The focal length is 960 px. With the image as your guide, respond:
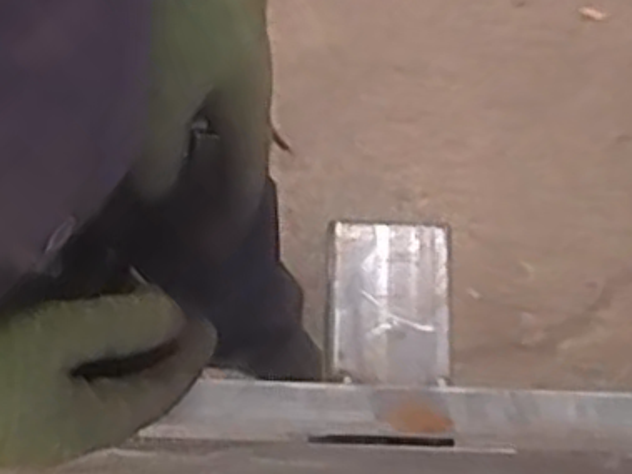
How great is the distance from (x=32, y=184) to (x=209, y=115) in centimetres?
14.6

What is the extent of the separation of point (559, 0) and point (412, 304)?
3.585 ft

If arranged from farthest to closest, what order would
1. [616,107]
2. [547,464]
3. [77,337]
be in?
[616,107]
[547,464]
[77,337]

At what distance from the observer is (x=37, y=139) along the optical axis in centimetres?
33.4

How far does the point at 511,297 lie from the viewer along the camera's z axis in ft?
4.92

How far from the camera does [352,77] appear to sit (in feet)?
5.08

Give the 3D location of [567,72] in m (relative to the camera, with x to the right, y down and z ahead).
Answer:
(0.402, -0.265, 1.572)

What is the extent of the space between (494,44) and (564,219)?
0.998ft

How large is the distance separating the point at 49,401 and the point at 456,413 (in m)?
0.27

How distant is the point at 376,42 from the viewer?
5.139ft

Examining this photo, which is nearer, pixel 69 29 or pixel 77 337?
pixel 69 29

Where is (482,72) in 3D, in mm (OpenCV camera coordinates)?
(267, -265, 1565)

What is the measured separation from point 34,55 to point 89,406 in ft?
0.62

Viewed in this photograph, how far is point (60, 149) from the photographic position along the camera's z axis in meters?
0.35

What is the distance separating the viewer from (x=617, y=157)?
60.75 inches

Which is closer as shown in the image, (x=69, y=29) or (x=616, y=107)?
(x=69, y=29)

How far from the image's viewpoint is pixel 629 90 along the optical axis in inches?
61.63

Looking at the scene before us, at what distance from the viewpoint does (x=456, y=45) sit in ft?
5.15

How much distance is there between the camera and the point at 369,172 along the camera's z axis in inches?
59.34

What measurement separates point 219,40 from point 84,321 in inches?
5.61

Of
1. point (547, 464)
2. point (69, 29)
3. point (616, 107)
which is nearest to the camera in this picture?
point (69, 29)

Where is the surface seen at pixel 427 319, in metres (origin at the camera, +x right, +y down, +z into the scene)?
(0.072, 0.053, 0.634)
